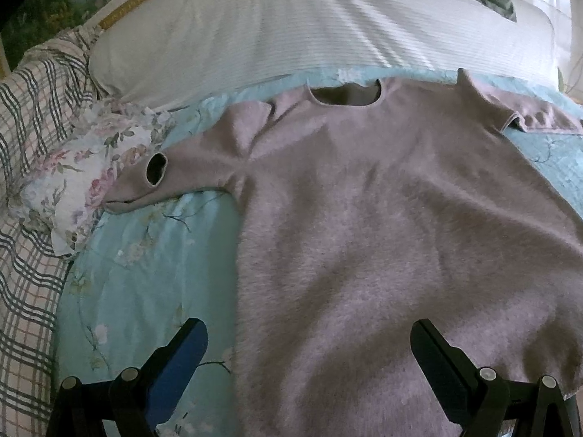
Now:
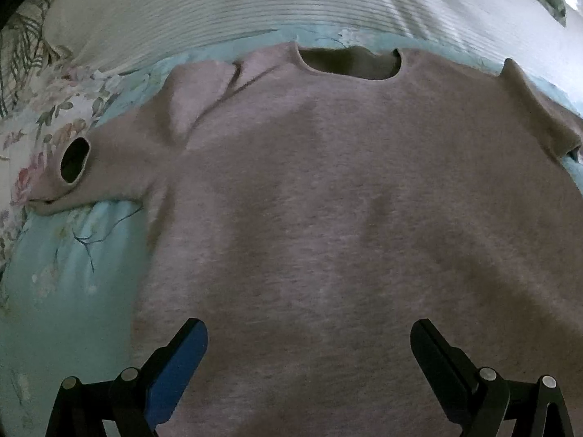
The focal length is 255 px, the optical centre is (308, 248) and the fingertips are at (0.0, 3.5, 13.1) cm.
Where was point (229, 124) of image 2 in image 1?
[277, 142]
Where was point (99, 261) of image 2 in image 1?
[194, 227]
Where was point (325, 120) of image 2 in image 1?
[336, 134]
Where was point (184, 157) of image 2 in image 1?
[251, 162]
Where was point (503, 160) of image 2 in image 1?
[454, 143]
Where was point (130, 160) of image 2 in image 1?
[208, 165]
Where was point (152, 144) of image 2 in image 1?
[223, 156]
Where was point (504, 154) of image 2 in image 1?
[455, 139]
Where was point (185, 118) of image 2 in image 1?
[246, 139]
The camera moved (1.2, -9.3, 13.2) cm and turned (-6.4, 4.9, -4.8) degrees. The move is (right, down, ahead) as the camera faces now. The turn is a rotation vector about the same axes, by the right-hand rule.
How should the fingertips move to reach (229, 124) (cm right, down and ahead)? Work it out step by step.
In image 1: (277, 142)
Lens distortion: too large to triangulate
Estimated depth ≈ 21.1 cm
Right of the camera ≈ -7.5 cm
Down from the camera ≈ -11.6 cm
From the fingertips = (right, down, depth) - fingertips = (-7.5, -11.6, 21.1) - (0.0, 3.5, 13.1) = (-7.5, -15.1, 8.0) cm
Between the fingers? no
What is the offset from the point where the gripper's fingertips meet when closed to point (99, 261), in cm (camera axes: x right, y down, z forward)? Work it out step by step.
In image 1: (194, 227)
Lens distortion: too large to triangulate
Estimated depth ≈ 17.7 cm
Right of the camera ≈ -19.5 cm
Down from the camera ≈ 1.2 cm
From the fingertips = (right, down, depth) - fingertips = (-19.5, 1.2, 17.7) - (0.0, 3.5, 13.1) = (-19.5, -2.3, 4.6) cm
Between the fingers? no
